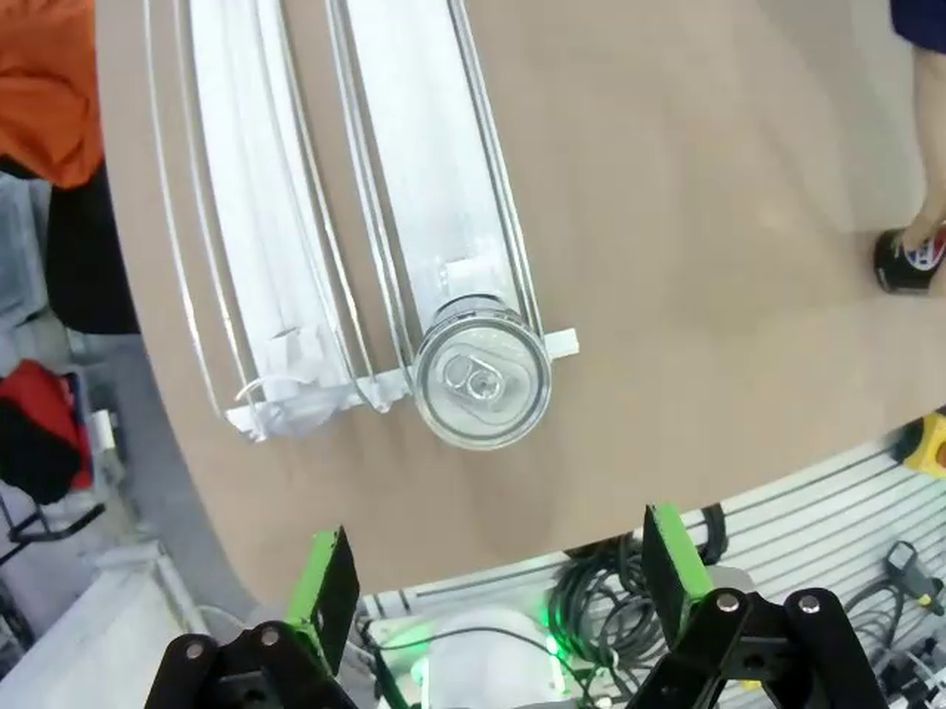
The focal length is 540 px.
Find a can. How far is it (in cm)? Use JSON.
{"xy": [484, 365], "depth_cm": 20.8}
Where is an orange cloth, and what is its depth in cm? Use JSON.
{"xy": [50, 132], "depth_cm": 63.2}
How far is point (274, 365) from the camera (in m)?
0.342
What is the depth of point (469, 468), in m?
0.376
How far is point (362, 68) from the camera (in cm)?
30.6
